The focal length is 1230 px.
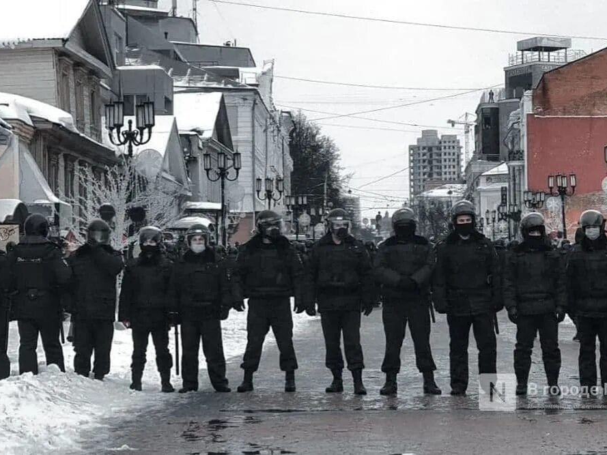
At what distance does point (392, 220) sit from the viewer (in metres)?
12.7

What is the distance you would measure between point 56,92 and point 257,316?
26241 mm

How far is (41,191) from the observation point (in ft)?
105

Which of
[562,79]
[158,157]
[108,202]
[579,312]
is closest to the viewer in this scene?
[579,312]

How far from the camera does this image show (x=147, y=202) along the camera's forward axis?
3880 centimetres

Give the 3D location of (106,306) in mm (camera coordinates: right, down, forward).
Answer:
(-2091, 839, 12997)

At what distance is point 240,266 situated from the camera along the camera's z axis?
515 inches

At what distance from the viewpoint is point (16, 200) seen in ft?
89.7

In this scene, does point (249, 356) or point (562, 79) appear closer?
point (249, 356)

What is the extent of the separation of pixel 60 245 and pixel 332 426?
241 inches

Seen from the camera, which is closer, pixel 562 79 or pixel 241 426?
pixel 241 426

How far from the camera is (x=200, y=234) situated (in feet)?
43.2

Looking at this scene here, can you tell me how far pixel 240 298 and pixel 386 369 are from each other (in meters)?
1.72

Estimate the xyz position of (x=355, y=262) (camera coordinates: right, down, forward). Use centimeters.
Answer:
(54, 36, 1285)

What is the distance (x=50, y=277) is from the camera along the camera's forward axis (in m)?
12.9

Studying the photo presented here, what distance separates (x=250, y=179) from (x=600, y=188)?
821 inches

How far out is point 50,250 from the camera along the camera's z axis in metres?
13.0

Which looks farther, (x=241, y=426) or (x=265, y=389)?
(x=265, y=389)

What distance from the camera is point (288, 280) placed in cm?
1307

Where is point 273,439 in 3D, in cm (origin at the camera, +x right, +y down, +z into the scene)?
(-24, 167, 963)

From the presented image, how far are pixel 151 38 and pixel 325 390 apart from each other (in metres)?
66.6

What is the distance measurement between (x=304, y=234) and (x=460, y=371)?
191 ft

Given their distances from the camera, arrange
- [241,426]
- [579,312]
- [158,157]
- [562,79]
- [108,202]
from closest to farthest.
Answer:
[241,426] < [579,312] < [108,202] < [158,157] < [562,79]
